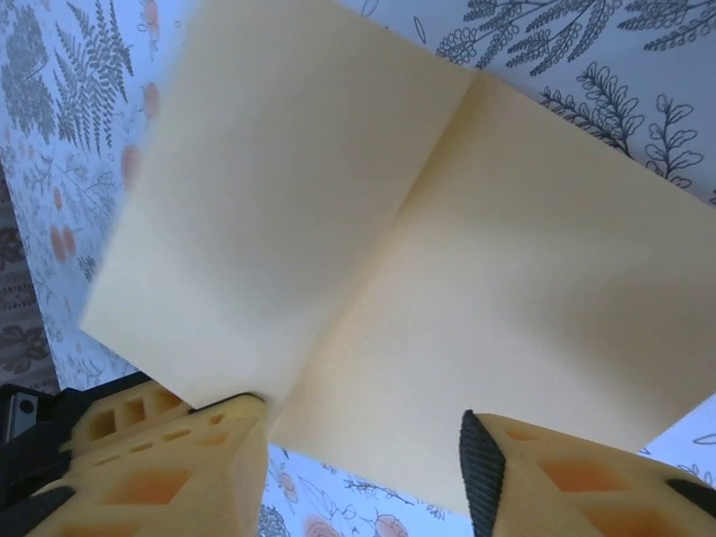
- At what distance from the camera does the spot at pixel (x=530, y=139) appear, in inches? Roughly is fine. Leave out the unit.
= 4
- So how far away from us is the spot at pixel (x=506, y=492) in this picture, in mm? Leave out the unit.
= 68
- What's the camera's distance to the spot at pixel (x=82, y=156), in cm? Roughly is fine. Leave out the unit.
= 33
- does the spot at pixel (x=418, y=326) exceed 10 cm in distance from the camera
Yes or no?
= Yes.
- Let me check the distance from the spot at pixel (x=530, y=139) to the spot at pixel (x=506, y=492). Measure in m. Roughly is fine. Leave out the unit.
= 0.09
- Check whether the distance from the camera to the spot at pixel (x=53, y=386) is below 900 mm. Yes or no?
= Yes.
